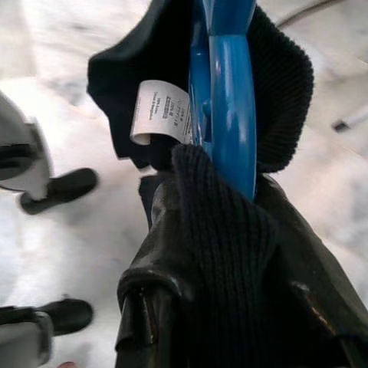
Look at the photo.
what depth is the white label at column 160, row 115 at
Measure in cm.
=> 12.8
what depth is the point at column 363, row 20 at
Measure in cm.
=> 99.6
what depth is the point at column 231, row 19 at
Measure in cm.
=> 6.4
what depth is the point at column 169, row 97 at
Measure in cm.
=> 13.1
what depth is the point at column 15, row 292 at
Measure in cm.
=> 67.9
